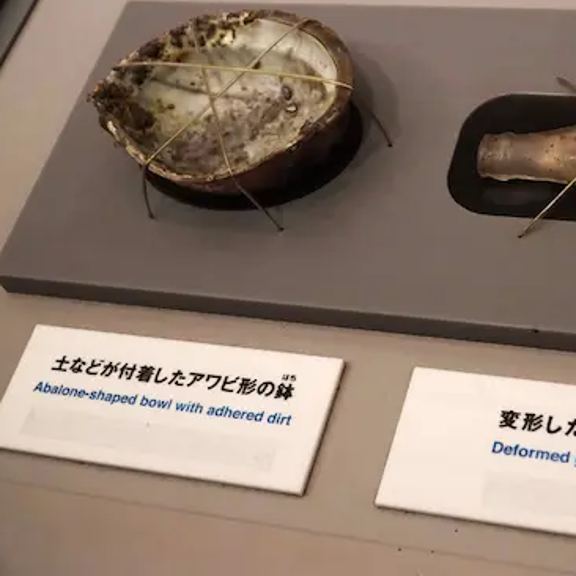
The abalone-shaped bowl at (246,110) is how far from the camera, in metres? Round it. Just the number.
0.87
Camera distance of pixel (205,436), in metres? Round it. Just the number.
0.78
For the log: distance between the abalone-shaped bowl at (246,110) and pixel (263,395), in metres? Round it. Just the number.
0.17
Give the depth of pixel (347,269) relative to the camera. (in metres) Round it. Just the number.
0.81
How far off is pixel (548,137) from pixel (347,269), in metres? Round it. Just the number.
0.13
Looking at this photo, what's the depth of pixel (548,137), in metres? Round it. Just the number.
0.83
